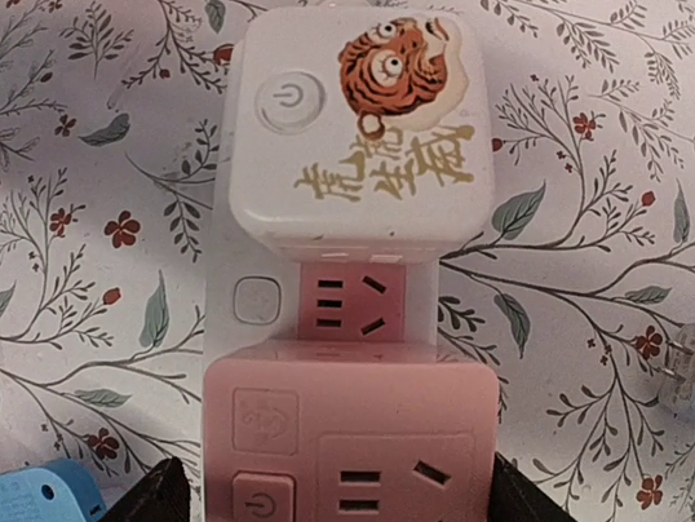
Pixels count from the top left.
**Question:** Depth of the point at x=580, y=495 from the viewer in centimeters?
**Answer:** approx. 16.1 cm

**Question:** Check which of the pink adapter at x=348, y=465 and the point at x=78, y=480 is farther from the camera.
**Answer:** the point at x=78, y=480

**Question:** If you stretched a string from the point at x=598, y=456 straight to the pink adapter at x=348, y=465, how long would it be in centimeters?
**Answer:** approx. 15.0 cm

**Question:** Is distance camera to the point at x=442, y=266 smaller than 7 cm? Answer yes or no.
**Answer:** no

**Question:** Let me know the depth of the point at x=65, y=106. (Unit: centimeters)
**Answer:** approx. 18.2 cm

